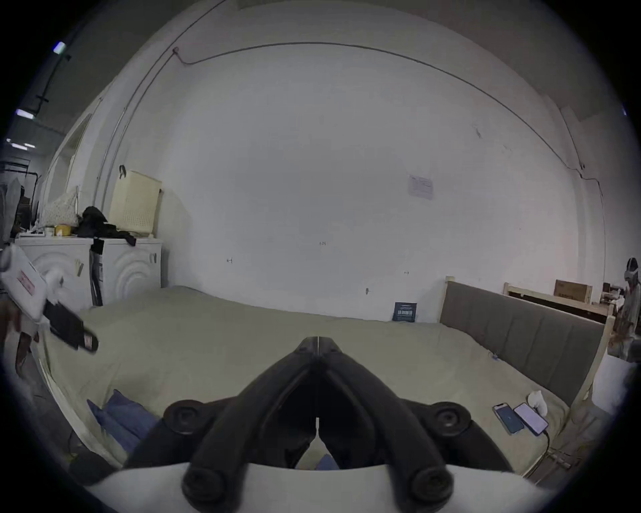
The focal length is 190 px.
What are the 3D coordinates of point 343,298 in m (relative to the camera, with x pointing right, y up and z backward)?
(0.150, -0.275, -1.245)

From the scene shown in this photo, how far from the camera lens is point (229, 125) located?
1233 mm

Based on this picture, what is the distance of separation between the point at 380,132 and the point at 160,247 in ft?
6.272

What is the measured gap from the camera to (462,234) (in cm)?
121.8

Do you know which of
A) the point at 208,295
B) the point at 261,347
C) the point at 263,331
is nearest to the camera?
the point at 261,347

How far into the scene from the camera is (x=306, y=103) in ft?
3.989

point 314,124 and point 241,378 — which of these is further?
point 314,124

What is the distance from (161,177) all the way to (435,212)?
238.3 centimetres

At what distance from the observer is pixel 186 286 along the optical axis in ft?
4.181

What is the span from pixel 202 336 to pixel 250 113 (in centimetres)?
163.8

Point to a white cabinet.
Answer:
(114, 264)

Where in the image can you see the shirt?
[125,415]

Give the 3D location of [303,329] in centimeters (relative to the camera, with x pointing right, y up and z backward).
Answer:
(-8.8, -36.9, -92.3)

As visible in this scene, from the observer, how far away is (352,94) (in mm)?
1204

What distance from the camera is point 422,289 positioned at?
1234mm

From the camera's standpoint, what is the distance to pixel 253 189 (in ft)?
4.082

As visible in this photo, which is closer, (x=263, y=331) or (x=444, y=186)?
(x=263, y=331)

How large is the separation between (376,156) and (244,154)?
990mm

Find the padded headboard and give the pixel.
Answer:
(520, 332)

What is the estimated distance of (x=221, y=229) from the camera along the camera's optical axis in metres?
1.257
